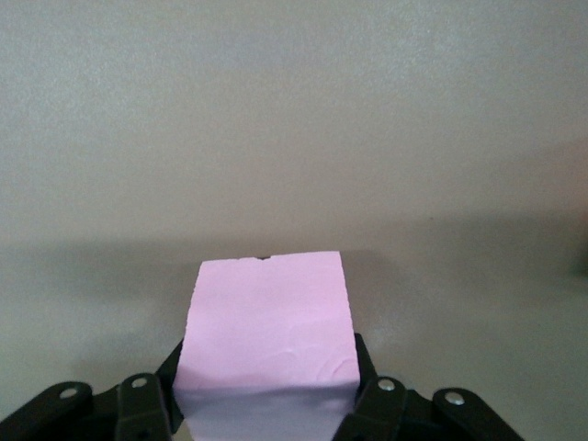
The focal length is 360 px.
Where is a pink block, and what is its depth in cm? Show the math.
Location: (268, 371)
Opposite edges: (183, 346), (354, 346)
Apparent size = 354 − 183 = 171 px
True size ≈ 5.9 cm
Depth = focal length × true size / apparent size = 360 × 5.9 / 171 = 12.4 cm
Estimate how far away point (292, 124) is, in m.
0.17
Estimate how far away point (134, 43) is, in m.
0.16
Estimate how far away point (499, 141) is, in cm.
16.8
